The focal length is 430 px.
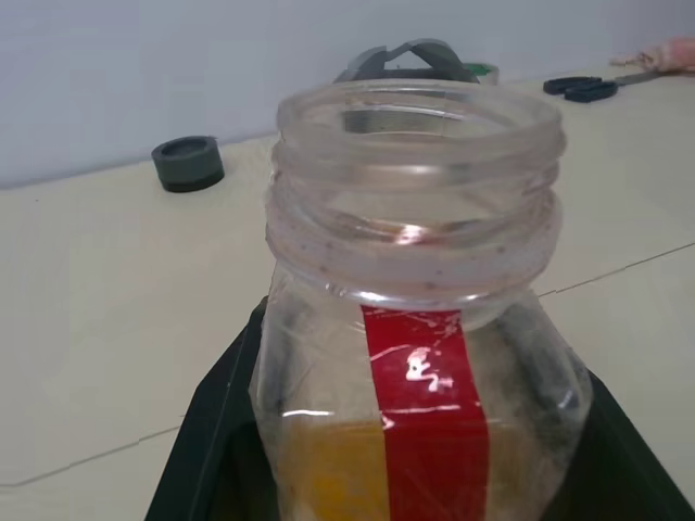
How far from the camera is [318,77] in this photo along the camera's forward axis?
0.501 meters

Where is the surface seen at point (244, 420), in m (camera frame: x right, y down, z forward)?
(-0.015, 0.023, 0.062)

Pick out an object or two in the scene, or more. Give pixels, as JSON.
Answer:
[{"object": "red stripe label", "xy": [426, 435]}]

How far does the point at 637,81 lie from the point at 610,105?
0.106 meters

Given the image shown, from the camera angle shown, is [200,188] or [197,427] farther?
[200,188]

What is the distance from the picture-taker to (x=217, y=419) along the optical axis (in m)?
0.062

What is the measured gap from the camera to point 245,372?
68mm

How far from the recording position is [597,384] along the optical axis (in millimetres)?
72

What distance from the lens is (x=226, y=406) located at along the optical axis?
0.064 m

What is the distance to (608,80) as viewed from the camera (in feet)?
1.898

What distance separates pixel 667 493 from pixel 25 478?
23.5cm

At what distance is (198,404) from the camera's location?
0.066m

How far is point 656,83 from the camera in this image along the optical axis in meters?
0.553

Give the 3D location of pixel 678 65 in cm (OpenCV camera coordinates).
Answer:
(44.0, -26.1, 55.0)

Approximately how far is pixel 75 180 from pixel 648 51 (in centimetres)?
73.9

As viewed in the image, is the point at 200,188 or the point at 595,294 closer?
the point at 595,294

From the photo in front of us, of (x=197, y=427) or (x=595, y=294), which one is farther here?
(x=595, y=294)
